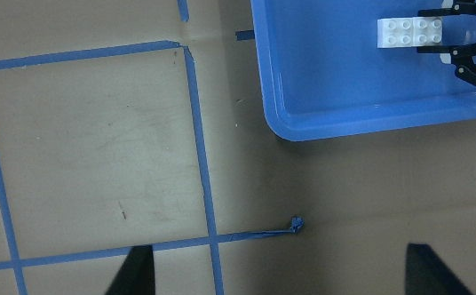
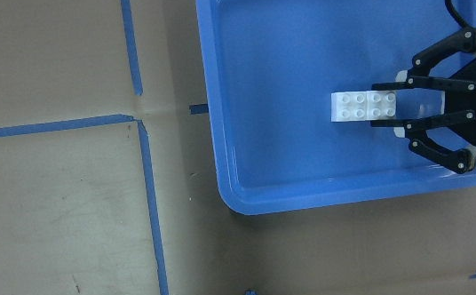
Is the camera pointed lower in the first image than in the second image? yes
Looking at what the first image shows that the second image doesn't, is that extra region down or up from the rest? down
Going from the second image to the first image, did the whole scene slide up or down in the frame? up
